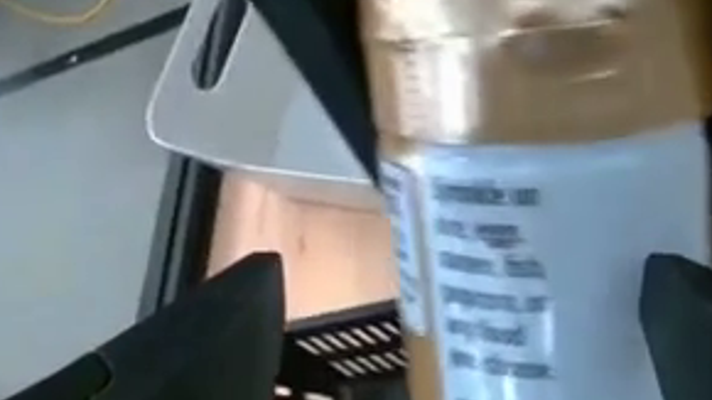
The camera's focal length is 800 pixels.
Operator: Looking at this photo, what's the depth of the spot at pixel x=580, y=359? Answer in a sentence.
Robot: The distance between the lens and the spot at pixel x=580, y=359 is 112 mm.
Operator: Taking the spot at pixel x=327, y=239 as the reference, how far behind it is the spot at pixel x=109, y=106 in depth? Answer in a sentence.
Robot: Compared with the spot at pixel x=327, y=239, the spot at pixel x=109, y=106 is farther from the lens by 1771 mm.
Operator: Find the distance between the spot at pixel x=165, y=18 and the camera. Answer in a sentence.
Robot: The depth of the spot at pixel x=165, y=18 is 2181 mm.
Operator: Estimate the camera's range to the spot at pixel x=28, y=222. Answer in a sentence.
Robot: Looking through the camera, the spot at pixel x=28, y=222 is about 2171 mm away.
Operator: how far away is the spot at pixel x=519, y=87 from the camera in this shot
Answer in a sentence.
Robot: The spot at pixel x=519, y=87 has a depth from the camera of 103 mm.
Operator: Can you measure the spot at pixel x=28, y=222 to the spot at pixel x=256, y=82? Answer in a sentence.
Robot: A straight line from the spot at pixel x=28, y=222 to the spot at pixel x=256, y=82 would be 1932 mm long.
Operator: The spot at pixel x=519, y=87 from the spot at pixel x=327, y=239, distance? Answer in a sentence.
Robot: Measured point to point, the spot at pixel x=519, y=87 and the spot at pixel x=327, y=239 are 298 mm apart.
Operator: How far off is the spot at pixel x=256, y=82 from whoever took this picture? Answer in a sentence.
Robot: Relative to the camera, the spot at pixel x=256, y=82 sits at a depth of 425 mm.
